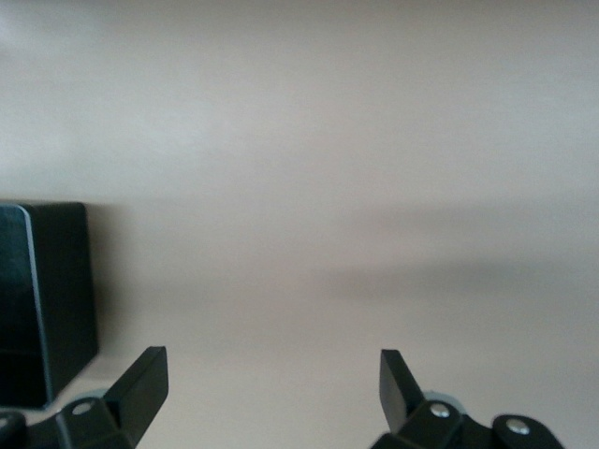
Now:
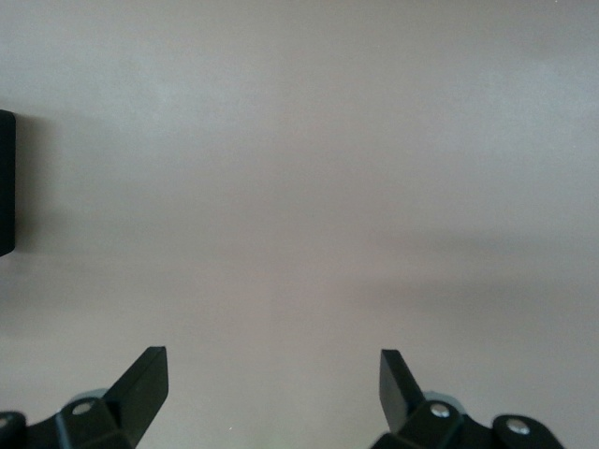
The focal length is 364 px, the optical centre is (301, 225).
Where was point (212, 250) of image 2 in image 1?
[328, 353]
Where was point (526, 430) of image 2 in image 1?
on the gripper
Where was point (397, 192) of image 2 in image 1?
[550, 269]
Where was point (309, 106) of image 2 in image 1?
[436, 179]
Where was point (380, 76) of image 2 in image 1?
[522, 136]
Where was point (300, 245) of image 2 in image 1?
[434, 340]
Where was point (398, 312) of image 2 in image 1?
[559, 411]
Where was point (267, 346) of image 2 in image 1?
out of view
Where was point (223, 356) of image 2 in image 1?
out of view
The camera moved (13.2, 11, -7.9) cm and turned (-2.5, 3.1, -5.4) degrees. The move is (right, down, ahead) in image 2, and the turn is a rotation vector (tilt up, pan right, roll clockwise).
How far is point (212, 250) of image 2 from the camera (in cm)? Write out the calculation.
Same point in image 1: (328, 353)
Lens distortion: small
Without the rotation = (328, 353) rotated by (2.5, -3.1, 5.4) degrees = (297, 336)
Parallax in y = 336 - 250 = 86 px
Pixels from centre = 336 - 225 = 111 px
Depth = (focal length × move down - pixels from centre × move ahead) / parallax = (364 × 11 - 111 × (-7.9)) / 86 = (4004 - (-876.9)) / 86 = 4880.9 / 86 = 56.8 cm
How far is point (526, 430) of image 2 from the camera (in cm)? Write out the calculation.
Same point in image 1: it moves with the camera, so can't triangulate
Depth ≈ 9.3 cm
